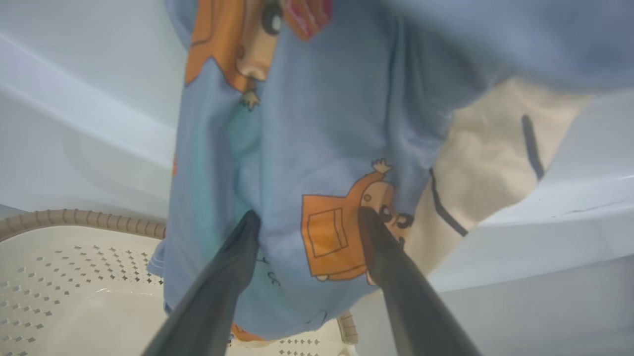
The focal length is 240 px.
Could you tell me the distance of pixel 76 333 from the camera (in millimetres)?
190

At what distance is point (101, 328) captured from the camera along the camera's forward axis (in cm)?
20.1
